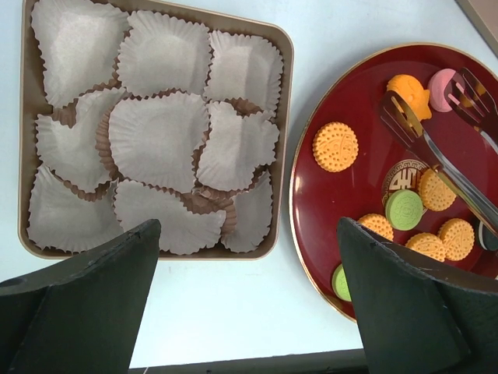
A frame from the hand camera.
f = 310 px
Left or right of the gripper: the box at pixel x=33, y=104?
Left
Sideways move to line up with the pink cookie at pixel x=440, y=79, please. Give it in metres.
Right: 0.21 metres
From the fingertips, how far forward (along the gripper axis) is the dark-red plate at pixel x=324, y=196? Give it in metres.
Approximately 0.11 metres
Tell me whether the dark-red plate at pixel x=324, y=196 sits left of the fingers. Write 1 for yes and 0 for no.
0
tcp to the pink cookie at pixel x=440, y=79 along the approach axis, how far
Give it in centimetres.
Approximately 21 centimetres
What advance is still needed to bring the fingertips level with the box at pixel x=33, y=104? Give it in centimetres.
Approximately 10 centimetres
